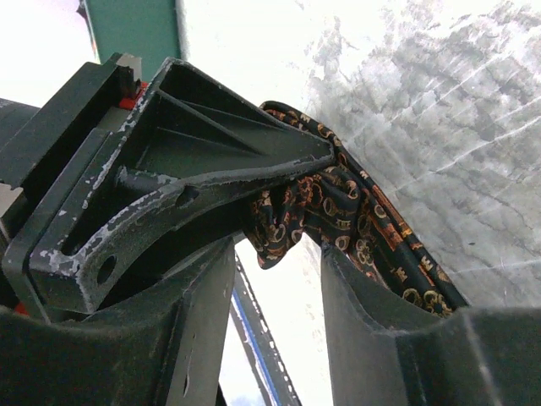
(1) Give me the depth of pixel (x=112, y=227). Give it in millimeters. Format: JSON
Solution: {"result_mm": 93}
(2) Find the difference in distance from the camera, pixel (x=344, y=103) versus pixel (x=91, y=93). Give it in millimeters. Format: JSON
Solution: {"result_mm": 33}
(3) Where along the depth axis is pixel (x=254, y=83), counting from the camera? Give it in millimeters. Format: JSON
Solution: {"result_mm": 243}
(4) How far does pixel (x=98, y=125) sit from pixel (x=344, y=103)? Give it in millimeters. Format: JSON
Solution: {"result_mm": 97}
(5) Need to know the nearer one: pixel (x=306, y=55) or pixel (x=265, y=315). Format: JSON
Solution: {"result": "pixel (x=306, y=55)"}
